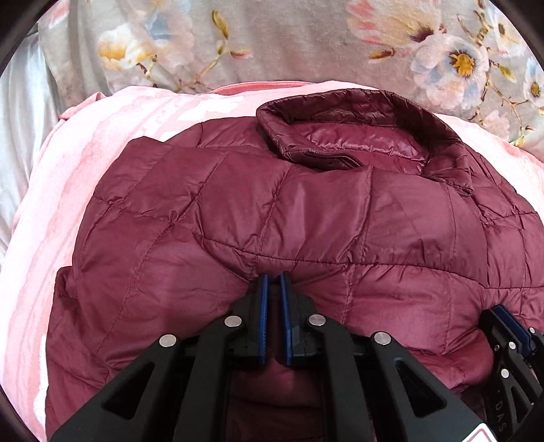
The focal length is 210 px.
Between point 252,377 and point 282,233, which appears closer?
point 252,377

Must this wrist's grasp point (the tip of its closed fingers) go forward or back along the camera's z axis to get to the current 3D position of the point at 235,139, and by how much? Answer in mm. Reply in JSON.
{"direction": "forward", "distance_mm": 68}

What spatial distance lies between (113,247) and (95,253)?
1.6 cm

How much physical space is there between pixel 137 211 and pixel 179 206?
0.101 feet

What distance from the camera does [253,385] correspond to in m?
0.067

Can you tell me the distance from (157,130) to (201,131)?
0.341 ft

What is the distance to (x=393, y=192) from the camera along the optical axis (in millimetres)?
112

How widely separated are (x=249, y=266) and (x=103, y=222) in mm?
106

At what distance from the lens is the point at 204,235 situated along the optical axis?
11.5cm

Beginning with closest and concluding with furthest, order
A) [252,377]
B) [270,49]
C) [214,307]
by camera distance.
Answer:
[252,377]
[214,307]
[270,49]

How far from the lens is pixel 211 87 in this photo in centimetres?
36.4

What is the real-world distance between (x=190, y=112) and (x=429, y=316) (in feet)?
1.225

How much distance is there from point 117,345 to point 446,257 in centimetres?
17.9

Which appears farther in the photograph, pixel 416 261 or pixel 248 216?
pixel 248 216

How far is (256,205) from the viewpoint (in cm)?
12.6

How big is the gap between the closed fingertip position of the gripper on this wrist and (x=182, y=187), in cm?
8.7

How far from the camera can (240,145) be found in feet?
0.620

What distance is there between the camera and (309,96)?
7.71 inches

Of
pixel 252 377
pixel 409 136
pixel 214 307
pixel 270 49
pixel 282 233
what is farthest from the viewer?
pixel 270 49

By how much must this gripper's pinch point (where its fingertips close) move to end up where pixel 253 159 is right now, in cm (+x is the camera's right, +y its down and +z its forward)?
(-1.5, -8.7, 2.4)

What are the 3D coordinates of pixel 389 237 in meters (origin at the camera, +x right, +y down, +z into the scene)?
(0.061, 0.005, 0.099)

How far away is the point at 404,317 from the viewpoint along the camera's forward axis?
0.078m

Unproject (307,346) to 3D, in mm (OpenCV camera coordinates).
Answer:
(12, 41, 63)

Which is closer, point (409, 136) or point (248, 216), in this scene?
point (248, 216)

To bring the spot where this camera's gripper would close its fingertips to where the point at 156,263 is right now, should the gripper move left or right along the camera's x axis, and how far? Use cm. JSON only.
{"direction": "left", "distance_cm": 6.2}

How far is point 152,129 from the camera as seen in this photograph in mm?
251

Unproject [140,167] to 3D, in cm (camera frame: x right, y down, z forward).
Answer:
(-10.7, -4.8, 14.0)
